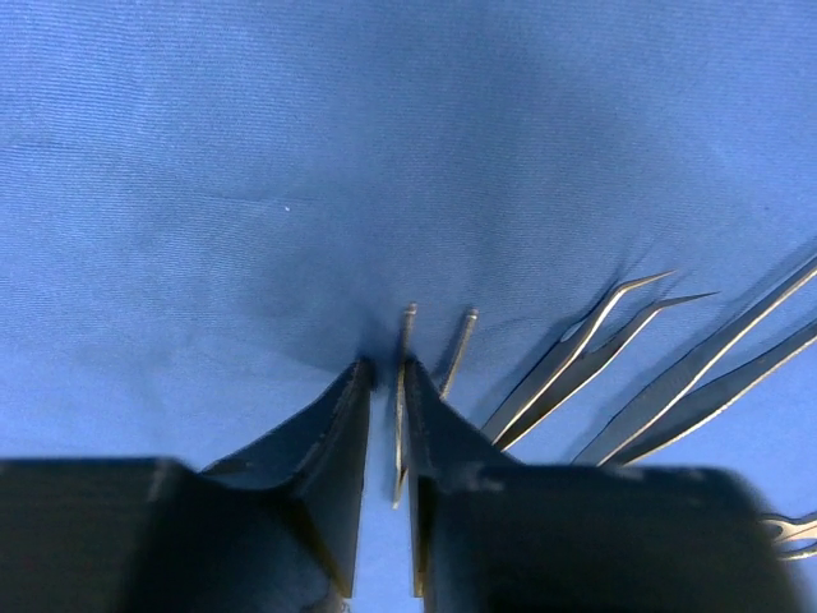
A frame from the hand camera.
- How far is the tweezers at (661, 395) from the end effector fingertips? A rough figure will do.
- roughly 8 cm
